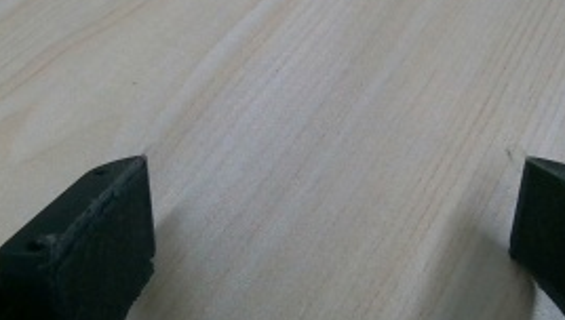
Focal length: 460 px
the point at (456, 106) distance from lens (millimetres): 120
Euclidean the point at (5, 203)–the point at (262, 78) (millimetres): 70
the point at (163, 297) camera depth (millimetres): 98
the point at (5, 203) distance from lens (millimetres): 109
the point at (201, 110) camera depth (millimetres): 120
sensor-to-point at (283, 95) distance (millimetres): 122
